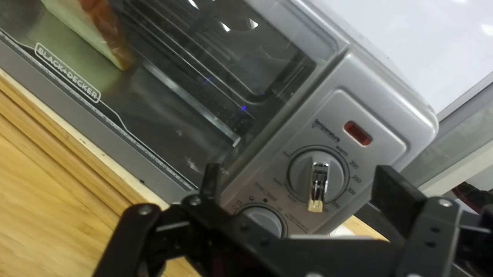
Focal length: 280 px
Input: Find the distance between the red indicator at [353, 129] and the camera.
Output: It's about 18.2 cm away.
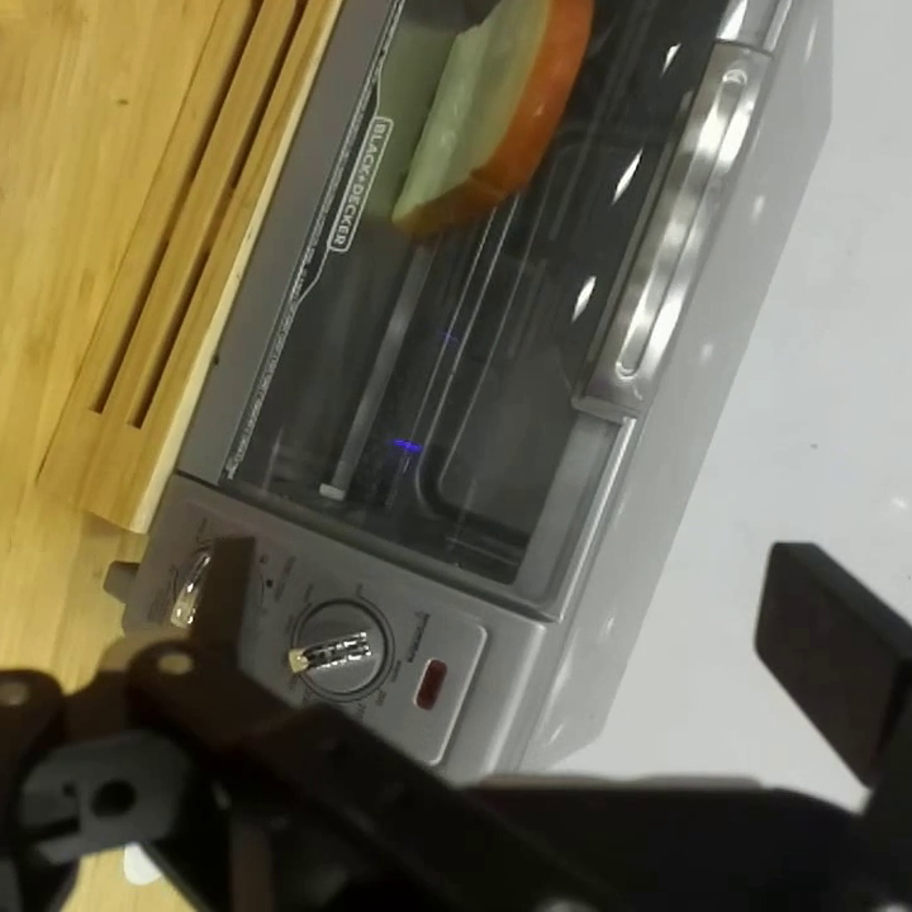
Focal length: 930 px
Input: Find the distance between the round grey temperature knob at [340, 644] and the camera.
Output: It's about 37.1 cm away.
